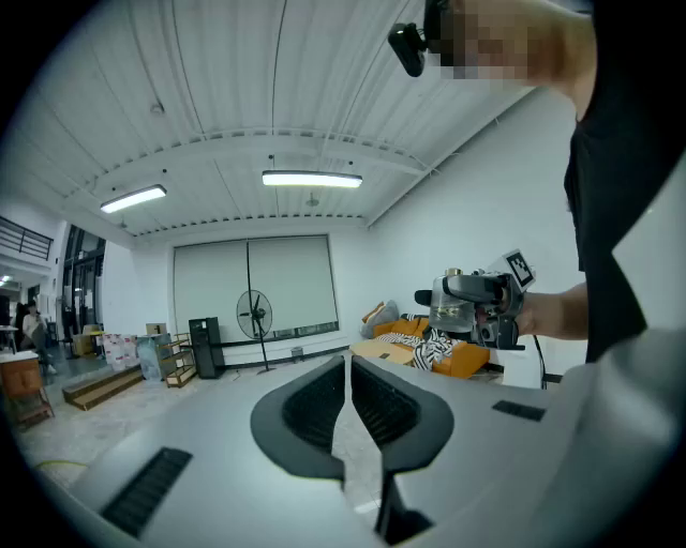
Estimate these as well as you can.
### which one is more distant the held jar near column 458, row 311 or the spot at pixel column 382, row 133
the spot at pixel column 382, row 133

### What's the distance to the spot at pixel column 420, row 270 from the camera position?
approximately 2.58 metres

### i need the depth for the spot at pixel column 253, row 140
approximately 1.24 metres

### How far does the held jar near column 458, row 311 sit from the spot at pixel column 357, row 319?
approximately 3.36 metres

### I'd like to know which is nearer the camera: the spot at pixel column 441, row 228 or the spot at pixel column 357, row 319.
the spot at pixel column 441, row 228

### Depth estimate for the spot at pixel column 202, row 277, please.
approximately 2.69 metres

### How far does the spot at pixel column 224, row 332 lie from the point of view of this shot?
approximately 2.69 metres

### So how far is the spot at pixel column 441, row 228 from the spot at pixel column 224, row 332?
approximately 4.26 metres

